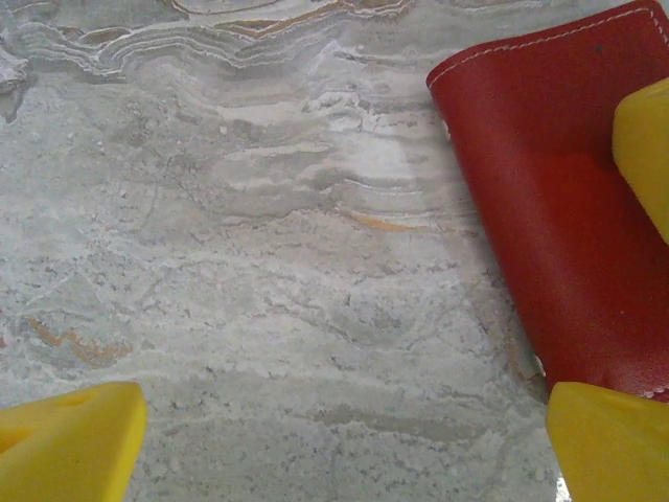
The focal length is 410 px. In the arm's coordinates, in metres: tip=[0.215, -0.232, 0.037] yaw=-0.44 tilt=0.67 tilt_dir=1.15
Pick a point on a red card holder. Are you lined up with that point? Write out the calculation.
Red card holder: at (526, 104)
Spot straight below the gripper: (346, 394)
Gap right in the image ~ 0.052 m
Gap up in the image ~ 0.081 m
Image right, in the arm's axes = (cos(yaw), sin(yaw)) = (cos(-0.44), sin(-0.44)) = (0.905, -0.426)
Image up, in the arm's axes = (-sin(yaw), cos(yaw)) = (0.426, 0.905)
Move = gap right * image right + gap up * image up = 0.052 * (0.905, -0.426) + 0.081 * (0.426, 0.905) = (0.082, 0.051) m
Goal = tip + move = (0.215, -0.232) + (0.082, 0.051) = (0.297, -0.181) m
Length of the move = sqrt(0.082**2 + 0.051**2) = 0.097 m
Lined up (within 0.02 m)? 0.097 >= 0.02, so no
